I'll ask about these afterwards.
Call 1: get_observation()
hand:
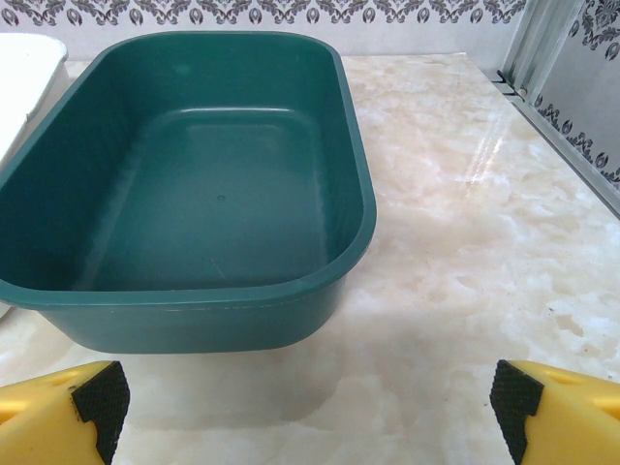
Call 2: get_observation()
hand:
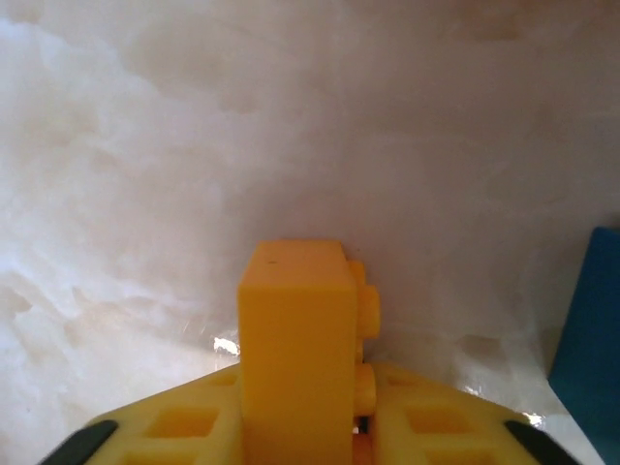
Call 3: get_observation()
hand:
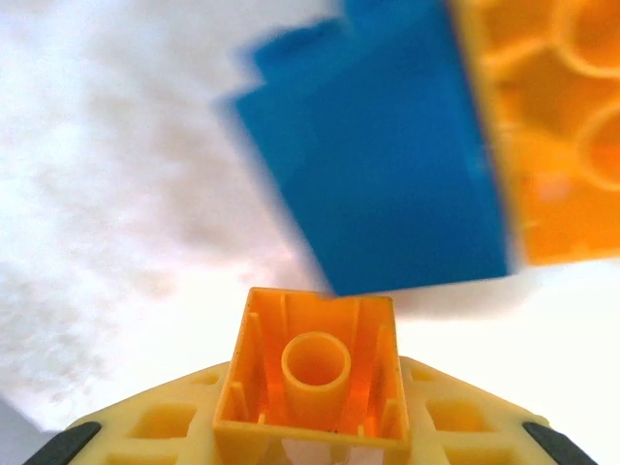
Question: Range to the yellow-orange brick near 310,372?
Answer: 0.084 m

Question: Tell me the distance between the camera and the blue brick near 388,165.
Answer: 0.051 m

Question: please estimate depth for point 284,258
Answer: 0.114 m

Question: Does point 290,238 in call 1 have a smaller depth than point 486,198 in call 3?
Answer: nope

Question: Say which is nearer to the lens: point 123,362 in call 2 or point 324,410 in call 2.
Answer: point 324,410 in call 2

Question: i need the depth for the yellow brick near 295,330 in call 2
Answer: 0.065 m

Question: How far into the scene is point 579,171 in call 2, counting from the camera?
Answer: 0.078 m

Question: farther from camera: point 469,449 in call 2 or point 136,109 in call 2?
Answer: point 136,109 in call 2

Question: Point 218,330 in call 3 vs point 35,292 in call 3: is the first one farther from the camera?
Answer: nope

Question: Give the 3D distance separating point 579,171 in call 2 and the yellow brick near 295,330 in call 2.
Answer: 0.067 m

